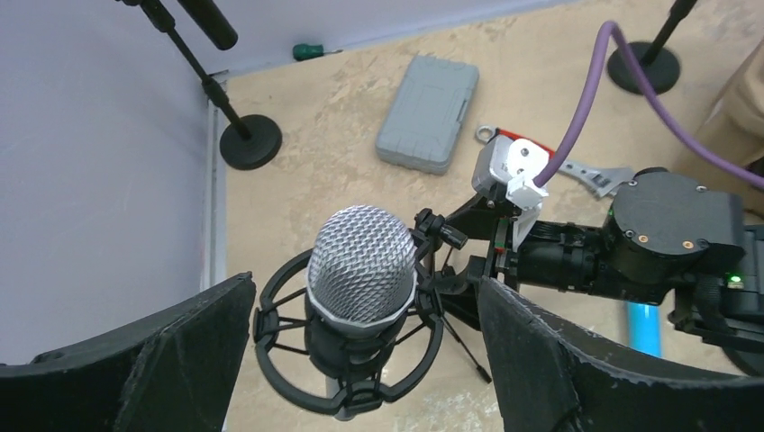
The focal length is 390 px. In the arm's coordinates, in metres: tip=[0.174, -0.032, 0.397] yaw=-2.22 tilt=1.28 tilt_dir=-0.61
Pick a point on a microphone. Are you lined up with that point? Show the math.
Microphone: pixel (364, 265)
Spot straight below the gripper: (369, 285)
Error right in the picture ≈ -0.002 m
Error up in the picture ≈ 0.007 m
Picture right, in the arm's axes = (cos(yaw), sin(yaw)) = (cos(-2.22), sin(-2.22)) = (-0.605, -0.797)
Picture up, in the arm's axes = (-sin(yaw), cos(yaw)) = (0.797, -0.605)
Move = error right × picture right + error up × picture up = -0.002 × (-0.605, -0.797) + 0.007 × (0.797, -0.605) = (0.007, -0.003) m
New position = tip + move = (0.174, -0.032) + (0.007, -0.003) = (0.181, -0.035) m
Length of the move = √(0.007² + (-0.003)²) = 0.008 m
Lined up (within 0.02 m)? 0.008 < 0.02, so yes
